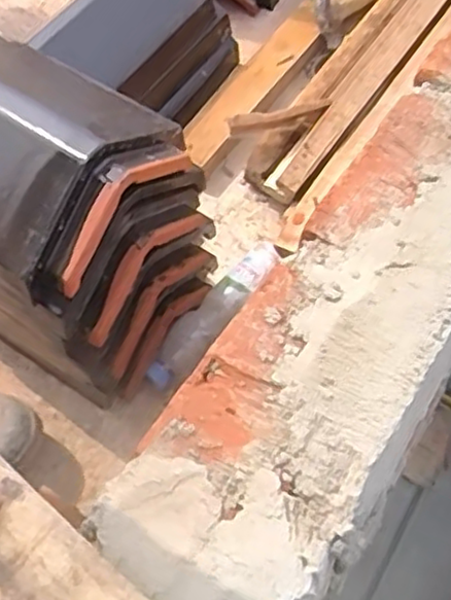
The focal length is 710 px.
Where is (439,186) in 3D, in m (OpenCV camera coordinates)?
(0.194, -0.103, 0.641)

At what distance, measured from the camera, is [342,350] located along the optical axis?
0.560 metres

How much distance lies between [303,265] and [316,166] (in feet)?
1.247

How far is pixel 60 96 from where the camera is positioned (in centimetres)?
66.7

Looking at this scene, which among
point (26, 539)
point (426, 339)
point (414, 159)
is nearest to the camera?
point (26, 539)

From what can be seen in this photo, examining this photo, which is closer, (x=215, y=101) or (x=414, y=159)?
(x=414, y=159)

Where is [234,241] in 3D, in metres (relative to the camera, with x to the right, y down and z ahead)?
(0.012, -0.084, 1.011)

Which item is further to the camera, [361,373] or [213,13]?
[213,13]

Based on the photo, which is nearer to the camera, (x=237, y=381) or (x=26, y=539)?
(x=26, y=539)

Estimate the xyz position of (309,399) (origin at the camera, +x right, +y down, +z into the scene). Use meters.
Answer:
(0.062, 0.072, 0.540)

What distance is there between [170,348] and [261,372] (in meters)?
0.342

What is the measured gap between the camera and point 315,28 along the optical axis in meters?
1.147

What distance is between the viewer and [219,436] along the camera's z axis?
0.530 m

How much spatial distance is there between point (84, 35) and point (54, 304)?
535 millimetres

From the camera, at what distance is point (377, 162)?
0.660 metres

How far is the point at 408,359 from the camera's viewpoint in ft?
1.817

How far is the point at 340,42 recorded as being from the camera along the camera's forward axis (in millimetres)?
1154

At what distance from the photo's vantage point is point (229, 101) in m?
1.106

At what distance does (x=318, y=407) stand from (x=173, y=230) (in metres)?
0.269

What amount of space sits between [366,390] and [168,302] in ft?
1.242

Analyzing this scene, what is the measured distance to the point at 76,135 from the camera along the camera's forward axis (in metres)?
0.612

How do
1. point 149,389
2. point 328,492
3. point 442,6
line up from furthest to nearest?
point 442,6, point 149,389, point 328,492
